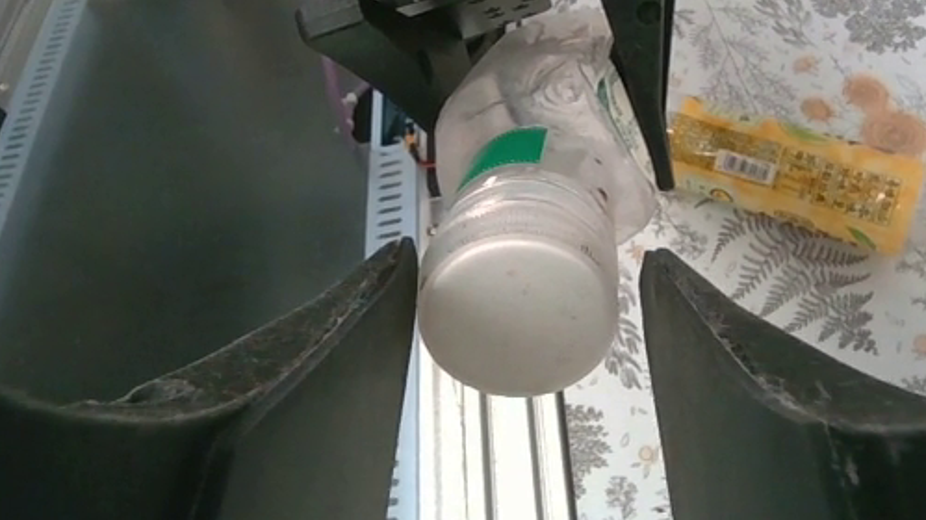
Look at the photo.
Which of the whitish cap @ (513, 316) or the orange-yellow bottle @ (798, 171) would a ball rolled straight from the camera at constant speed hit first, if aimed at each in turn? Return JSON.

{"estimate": "the whitish cap"}

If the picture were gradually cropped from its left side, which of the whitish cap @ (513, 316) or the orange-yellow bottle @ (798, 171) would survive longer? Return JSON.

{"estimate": "the orange-yellow bottle"}

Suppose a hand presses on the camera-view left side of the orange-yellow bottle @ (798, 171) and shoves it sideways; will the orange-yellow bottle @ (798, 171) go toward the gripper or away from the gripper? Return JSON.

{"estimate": "away from the gripper"}

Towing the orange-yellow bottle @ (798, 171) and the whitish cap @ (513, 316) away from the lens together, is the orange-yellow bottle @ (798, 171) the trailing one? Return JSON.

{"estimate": "no"}

